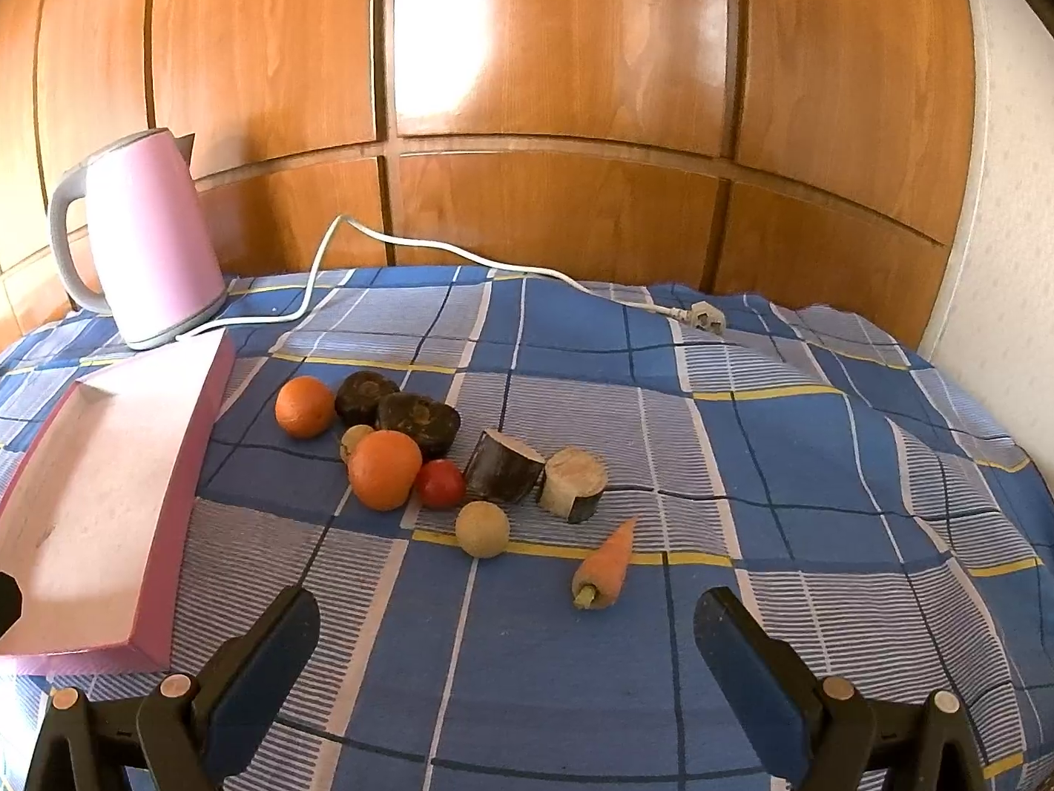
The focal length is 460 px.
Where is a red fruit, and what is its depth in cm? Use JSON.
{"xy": [439, 483], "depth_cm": 22.4}
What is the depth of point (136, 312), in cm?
35.1
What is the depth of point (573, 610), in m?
0.189
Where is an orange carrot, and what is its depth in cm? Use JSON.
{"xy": [599, 576], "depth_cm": 18.1}
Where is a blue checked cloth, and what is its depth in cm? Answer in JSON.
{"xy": [468, 737], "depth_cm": 14.3}
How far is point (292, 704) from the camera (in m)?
0.145
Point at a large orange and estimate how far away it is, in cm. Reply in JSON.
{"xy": [386, 462], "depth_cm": 21.4}
